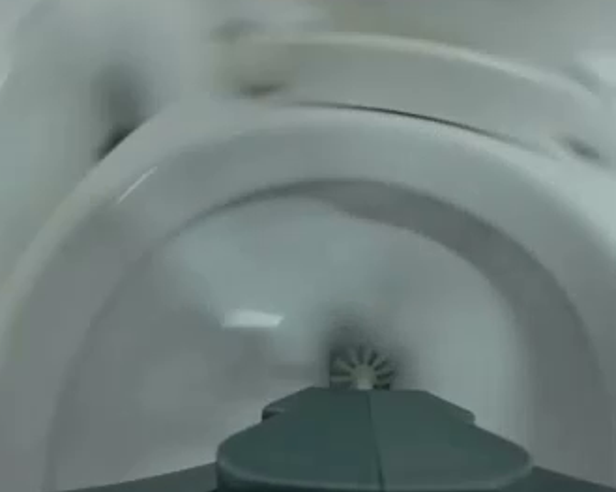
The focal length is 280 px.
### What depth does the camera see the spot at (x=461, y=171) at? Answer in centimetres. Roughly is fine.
14

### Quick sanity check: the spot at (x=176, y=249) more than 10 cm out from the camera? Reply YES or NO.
YES

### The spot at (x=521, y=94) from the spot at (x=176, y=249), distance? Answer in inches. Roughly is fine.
8

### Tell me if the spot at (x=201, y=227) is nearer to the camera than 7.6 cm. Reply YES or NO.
NO

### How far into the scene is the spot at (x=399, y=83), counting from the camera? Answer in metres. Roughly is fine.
0.15

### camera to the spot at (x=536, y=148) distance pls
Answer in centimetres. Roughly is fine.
12

